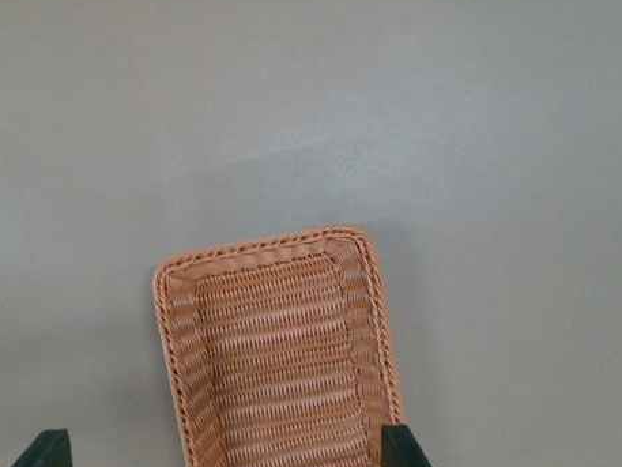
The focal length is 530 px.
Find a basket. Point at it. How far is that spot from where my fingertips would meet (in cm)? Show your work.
Where the fingertips would meet: at (227, 436), depth ≈ 16.4 cm
Basket: at (275, 330), depth ≈ 62.7 cm
Ahead = object depth − fingertip depth = 62.7 − 16.4 = 46.3 cm
Right of the fingertips ≈ 2.7 cm
Down from the fingertips ≈ 4.2 cm
Distance = √(ahead² + right² + down²) = √(46.3² + 2.7² + 4.2²) = 46.6 cm
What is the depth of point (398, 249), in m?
0.619
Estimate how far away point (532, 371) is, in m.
0.618
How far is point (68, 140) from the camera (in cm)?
63.0
